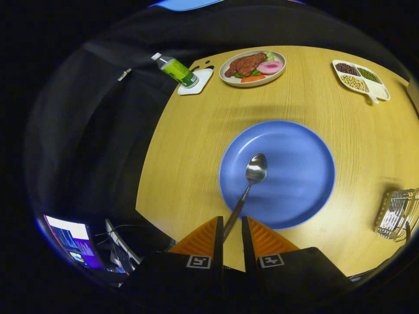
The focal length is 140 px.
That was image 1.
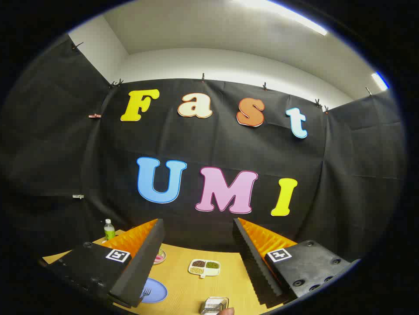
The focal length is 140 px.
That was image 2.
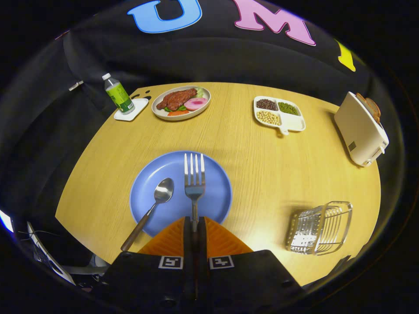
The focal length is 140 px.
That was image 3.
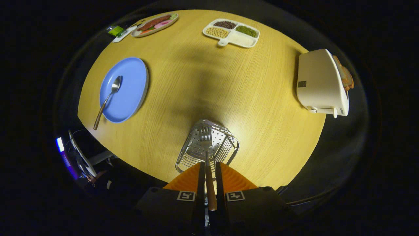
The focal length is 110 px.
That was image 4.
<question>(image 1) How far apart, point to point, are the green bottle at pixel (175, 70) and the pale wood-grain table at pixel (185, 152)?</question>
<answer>Looks like 323 millimetres.</answer>
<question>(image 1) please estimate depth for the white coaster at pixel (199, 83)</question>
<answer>It's 459 millimetres away.</answer>
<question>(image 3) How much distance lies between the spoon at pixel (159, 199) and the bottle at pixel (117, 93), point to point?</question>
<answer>That's roughly 455 millimetres.</answer>
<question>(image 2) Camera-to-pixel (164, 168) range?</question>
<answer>Its depth is about 894 millimetres.</answer>
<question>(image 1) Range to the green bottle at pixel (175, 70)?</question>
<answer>That's 384 millimetres.</answer>
